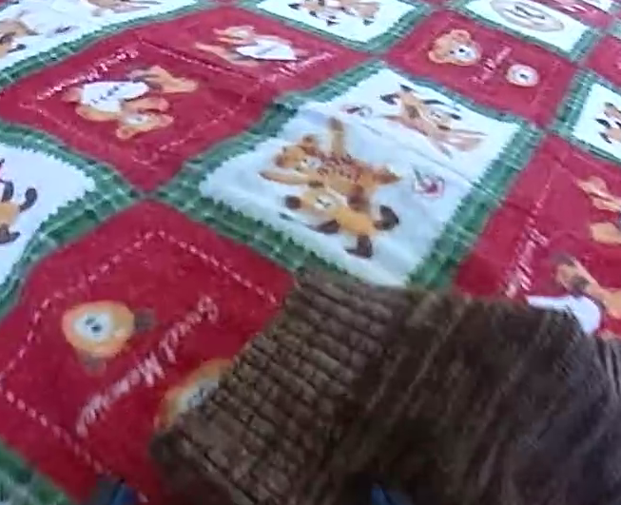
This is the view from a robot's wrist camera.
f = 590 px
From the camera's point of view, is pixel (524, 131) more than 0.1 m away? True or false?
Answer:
true
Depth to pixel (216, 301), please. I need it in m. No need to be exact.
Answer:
~0.15 m
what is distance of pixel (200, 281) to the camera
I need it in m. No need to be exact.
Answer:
~0.16 m
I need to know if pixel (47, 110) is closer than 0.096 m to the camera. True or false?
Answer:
false
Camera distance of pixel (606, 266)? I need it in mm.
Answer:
~194 mm
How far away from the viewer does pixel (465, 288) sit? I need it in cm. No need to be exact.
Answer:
~17 cm
